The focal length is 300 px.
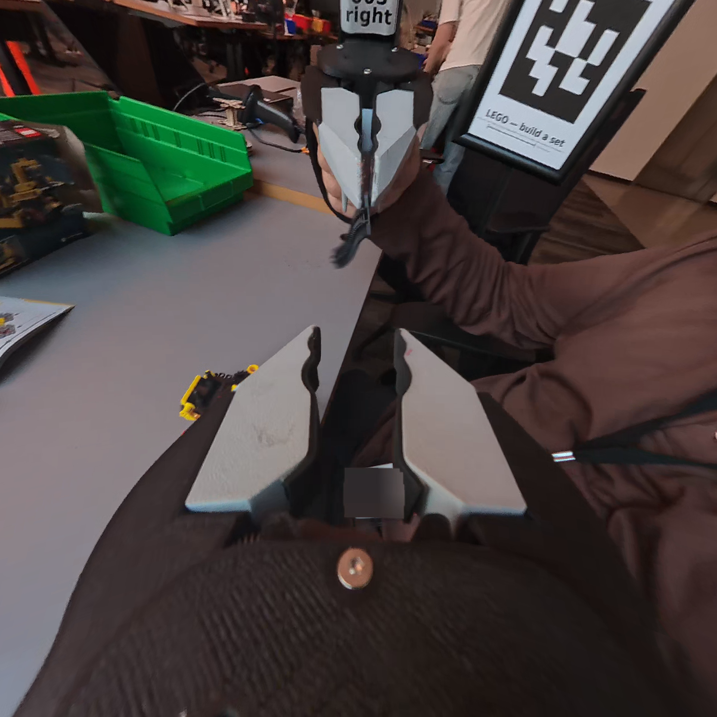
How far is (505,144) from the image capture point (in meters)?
0.612

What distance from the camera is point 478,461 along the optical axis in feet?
0.236

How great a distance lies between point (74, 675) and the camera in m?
0.042

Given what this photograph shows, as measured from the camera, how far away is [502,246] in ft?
3.273

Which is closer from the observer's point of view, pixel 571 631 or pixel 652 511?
pixel 571 631

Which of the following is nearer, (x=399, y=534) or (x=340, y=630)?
(x=340, y=630)

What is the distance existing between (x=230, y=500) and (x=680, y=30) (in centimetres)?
606.6

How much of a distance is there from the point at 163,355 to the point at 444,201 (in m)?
0.357

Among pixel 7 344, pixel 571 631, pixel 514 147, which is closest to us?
pixel 571 631

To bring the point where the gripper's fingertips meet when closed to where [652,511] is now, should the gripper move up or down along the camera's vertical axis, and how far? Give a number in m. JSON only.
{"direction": "down", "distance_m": 0.123}

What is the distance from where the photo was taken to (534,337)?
425 millimetres

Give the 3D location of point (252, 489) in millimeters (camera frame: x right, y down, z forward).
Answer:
(-23, 29, 66)

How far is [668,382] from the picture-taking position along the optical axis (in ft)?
0.797

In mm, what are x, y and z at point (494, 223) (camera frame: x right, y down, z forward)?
(368, -366, 813)

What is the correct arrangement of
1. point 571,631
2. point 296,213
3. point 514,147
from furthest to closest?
1. point 514,147
2. point 296,213
3. point 571,631

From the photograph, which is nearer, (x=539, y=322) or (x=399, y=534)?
(x=399, y=534)

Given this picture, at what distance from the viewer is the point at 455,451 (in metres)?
0.075

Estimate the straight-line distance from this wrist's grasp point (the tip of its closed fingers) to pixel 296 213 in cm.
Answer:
50.8

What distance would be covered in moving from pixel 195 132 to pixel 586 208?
4339 mm

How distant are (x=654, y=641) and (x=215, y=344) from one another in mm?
421

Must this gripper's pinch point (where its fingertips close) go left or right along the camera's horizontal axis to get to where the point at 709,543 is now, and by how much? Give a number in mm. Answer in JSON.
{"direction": "right", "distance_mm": 216}

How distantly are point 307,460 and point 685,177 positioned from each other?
21.366 ft

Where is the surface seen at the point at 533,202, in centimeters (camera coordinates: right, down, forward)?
(55.7, -49.8, 96.0)

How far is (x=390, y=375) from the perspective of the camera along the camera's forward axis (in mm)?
1255

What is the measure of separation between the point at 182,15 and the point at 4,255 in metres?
3.304

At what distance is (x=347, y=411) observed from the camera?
0.417m

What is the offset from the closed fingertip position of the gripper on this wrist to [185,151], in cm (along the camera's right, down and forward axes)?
(-31.7, -36.4, 39.8)
